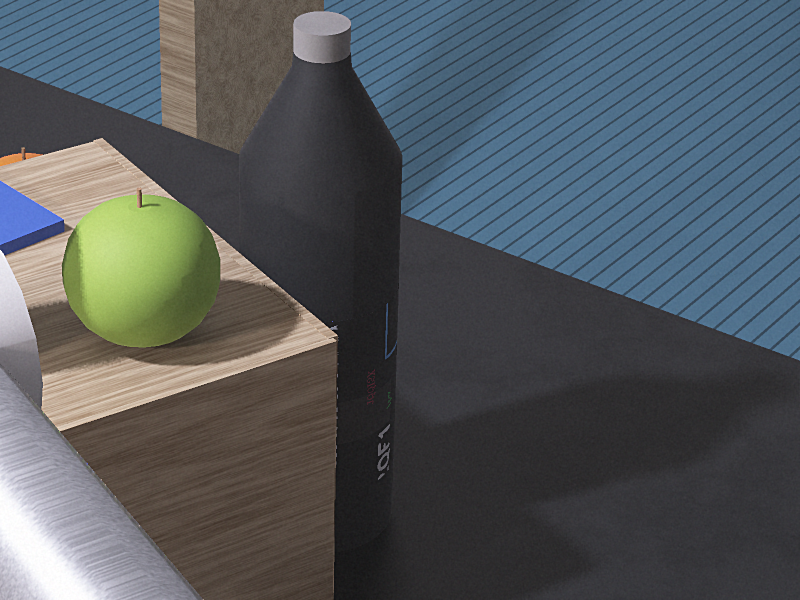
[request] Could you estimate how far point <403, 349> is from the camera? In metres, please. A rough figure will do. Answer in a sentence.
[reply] Along the camera's viewing axis, point <403, 349> is 1.6 m out.
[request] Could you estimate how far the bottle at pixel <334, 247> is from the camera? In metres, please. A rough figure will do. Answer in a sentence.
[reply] Along the camera's viewing axis, the bottle at pixel <334, 247> is 1.3 m out.
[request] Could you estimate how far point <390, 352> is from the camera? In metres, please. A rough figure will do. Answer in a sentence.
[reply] Along the camera's viewing axis, point <390, 352> is 1.4 m out.
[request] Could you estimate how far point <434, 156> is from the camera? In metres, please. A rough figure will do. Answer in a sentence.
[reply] Along the camera's viewing axis, point <434, 156> is 3.6 m out.
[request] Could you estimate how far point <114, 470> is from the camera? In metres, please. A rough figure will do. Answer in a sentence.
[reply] Along the camera's viewing axis, point <114, 470> is 1.2 m out.
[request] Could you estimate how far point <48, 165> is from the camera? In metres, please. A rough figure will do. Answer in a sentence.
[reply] Along the camera's viewing axis, point <48, 165> is 1.4 m out.
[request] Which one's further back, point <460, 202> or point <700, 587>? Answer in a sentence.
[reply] Between point <700, 587> and point <460, 202>, the one that lies farther from the camera is point <460, 202>.
